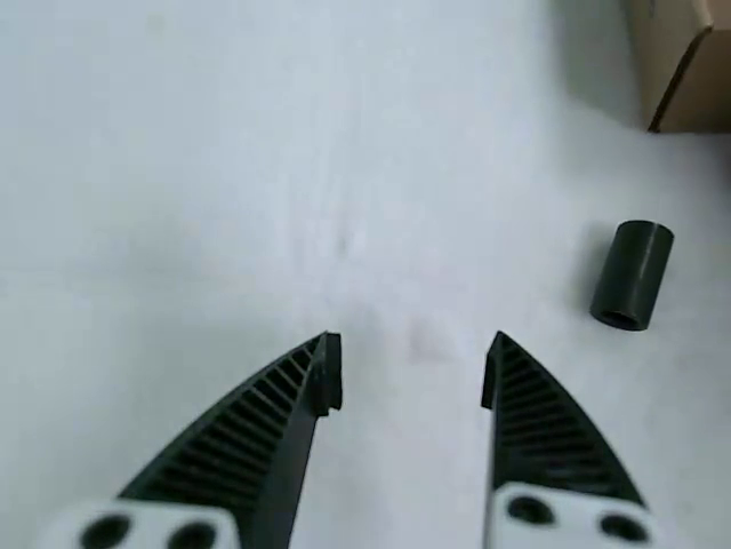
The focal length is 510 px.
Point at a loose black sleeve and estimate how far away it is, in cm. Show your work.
Pixel: (631, 276)
Edges: (615, 327), (647, 221)
Span in the image = sqrt((647 - 615)**2 + (327 - 221)**2) = 111 px
Actual span ~ 3.6 cm
Distance = focal length * actual span / span in the image = 510 * 3.6 / 111 = 16.5 cm
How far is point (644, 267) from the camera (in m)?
0.17
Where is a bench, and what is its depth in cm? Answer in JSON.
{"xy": [230, 172], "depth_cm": 22.9}
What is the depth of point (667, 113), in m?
0.19
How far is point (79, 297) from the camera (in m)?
0.22
